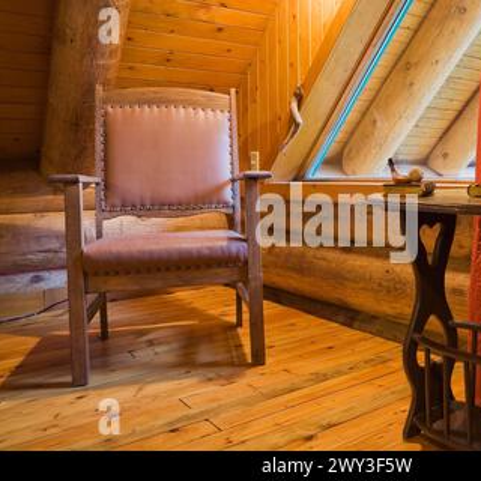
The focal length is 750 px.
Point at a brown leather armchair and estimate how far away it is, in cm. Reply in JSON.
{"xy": [161, 182], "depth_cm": 277.6}
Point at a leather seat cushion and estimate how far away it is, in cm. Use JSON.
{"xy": [166, 253], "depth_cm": 237.1}
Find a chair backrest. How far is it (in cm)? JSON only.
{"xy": [166, 152], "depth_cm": 277.4}
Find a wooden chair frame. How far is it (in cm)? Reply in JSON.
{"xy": [164, 278], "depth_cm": 242.4}
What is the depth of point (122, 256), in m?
2.334
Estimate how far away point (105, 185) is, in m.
2.724
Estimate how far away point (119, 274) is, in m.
2.374
